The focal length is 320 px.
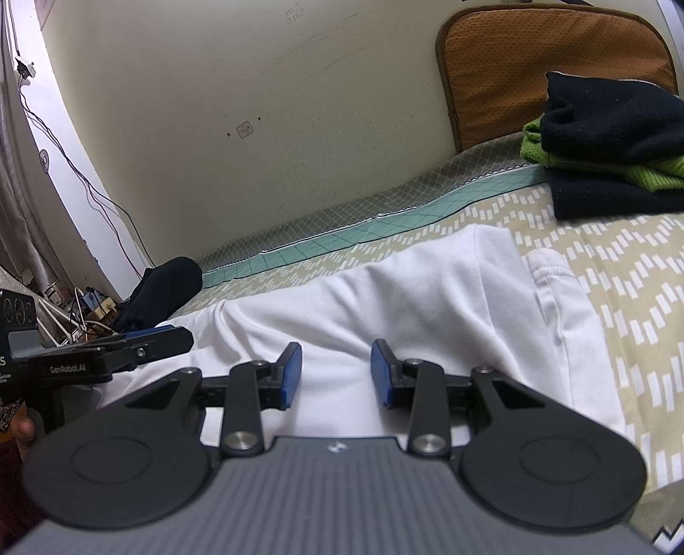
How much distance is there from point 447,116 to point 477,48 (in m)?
0.112

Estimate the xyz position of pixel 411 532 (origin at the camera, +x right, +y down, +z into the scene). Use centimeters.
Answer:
(1.0, 3.6, 3.7)

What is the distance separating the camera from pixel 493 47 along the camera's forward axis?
0.294 m

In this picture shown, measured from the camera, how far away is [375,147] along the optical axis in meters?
0.438

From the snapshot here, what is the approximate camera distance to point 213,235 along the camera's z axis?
615 mm

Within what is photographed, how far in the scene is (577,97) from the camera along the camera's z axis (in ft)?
0.615

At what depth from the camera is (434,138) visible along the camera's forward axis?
15.95 inches

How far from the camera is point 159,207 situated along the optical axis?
621 mm

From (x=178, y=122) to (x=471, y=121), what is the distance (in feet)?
1.718

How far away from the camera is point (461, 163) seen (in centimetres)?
40.6

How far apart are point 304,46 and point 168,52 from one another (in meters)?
0.298

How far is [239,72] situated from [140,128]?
0.951 ft

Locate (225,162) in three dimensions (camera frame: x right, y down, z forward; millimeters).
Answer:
(-220, -229, 521)

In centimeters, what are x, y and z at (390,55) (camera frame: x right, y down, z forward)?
(6.1, -32.7, 35.8)

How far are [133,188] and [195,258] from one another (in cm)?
24.5

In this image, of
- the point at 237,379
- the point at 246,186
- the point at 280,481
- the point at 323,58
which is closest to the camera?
the point at 280,481

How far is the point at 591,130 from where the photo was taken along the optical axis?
16.4cm

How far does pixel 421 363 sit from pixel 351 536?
2.80 inches

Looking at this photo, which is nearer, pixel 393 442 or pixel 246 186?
pixel 393 442

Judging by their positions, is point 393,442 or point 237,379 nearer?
point 393,442

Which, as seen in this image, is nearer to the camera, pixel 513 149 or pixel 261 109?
pixel 513 149

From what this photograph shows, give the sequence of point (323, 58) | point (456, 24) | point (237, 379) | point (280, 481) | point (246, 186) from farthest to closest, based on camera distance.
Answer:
point (246, 186) → point (323, 58) → point (456, 24) → point (237, 379) → point (280, 481)

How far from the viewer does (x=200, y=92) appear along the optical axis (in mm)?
457
